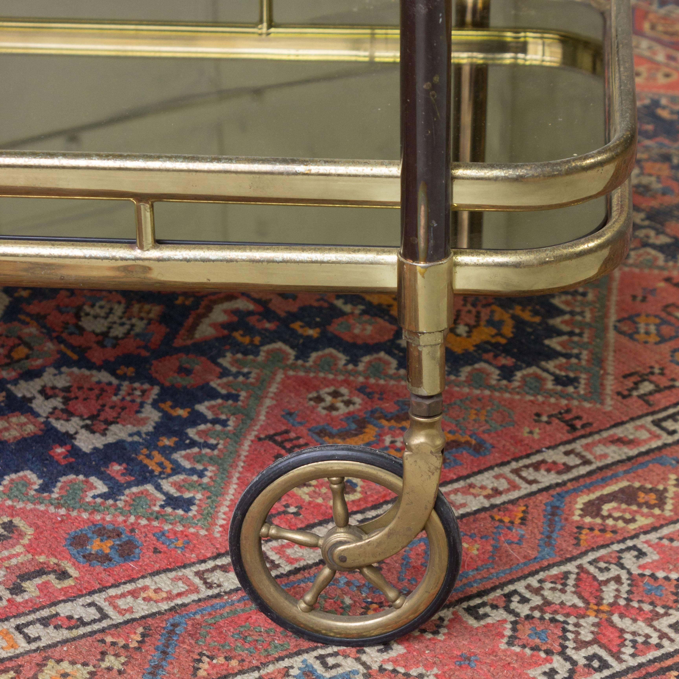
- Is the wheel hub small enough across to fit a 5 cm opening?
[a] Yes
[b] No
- [a]
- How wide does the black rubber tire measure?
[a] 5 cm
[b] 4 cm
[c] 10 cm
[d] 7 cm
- [c]
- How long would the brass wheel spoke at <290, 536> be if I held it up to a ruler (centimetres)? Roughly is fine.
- 3 cm
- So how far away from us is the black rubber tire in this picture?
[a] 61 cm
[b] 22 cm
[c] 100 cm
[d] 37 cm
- [a]
